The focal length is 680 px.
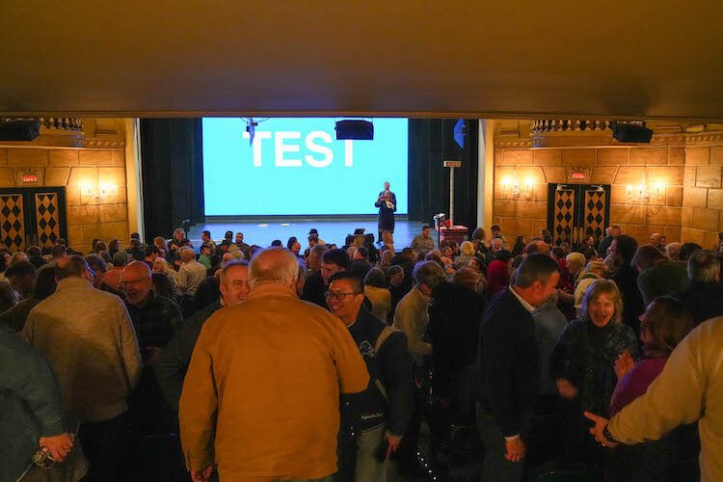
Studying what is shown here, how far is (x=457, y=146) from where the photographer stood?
16.6 m

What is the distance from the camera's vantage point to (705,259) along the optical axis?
4.13 meters

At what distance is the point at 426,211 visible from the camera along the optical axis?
2147cm

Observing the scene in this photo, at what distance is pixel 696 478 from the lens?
2832mm

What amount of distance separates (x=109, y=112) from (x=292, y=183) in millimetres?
14474

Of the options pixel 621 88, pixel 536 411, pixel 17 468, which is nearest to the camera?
pixel 17 468

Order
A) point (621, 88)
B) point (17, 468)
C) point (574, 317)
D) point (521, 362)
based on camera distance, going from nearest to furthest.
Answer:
point (17, 468)
point (521, 362)
point (621, 88)
point (574, 317)

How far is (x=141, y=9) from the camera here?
98.0 inches

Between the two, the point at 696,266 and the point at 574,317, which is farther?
the point at 574,317

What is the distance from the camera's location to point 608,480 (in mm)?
2973

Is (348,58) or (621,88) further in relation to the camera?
(621,88)

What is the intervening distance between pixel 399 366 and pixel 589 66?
1.92 m

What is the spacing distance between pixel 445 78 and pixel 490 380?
1913 millimetres

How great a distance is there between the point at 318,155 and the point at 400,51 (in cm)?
1677

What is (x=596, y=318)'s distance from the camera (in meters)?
3.45

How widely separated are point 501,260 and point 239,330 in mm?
5125

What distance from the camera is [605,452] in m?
3.34

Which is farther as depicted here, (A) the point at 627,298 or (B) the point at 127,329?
(A) the point at 627,298

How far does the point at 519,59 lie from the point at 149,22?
5.96 feet

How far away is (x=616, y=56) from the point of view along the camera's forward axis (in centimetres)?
338

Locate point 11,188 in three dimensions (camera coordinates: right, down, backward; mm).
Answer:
(-6540, -981, -12742)

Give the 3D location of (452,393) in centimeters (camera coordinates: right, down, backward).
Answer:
(55, 91, -409)

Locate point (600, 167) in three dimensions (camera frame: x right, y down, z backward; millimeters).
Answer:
(4709, -1456, -13477)
